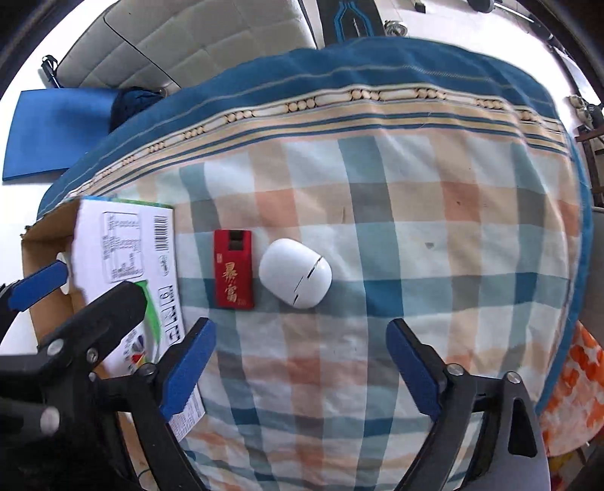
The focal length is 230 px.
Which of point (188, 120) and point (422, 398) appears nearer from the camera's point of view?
point (422, 398)

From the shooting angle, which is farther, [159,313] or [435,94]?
[159,313]

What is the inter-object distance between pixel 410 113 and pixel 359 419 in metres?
0.283

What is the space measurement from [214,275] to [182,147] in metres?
0.132

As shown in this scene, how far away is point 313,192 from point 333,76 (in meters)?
0.102

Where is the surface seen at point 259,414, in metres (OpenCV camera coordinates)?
(-0.045, 0.176, 0.215)

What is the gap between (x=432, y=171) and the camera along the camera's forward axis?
14.5 cm

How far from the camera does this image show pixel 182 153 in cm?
19.2

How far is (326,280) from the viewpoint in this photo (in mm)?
174

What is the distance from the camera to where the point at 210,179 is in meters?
0.190

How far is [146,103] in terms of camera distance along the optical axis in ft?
1.675

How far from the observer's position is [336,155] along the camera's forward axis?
0.163 m

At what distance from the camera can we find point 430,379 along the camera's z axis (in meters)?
0.066

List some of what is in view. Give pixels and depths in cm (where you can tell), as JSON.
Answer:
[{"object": "checked cloth", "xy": [415, 246], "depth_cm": 16.2}, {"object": "red flat box", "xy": [233, 269], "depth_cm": 19.4}, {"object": "white rounded case", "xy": [295, 273], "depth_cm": 17.4}, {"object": "orange patterned fabric", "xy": [570, 393]}]

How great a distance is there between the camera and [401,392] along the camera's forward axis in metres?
0.179

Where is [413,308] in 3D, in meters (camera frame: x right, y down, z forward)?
(0.092, 0.042, 0.169)

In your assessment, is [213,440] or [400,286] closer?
[400,286]

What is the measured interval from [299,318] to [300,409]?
106mm
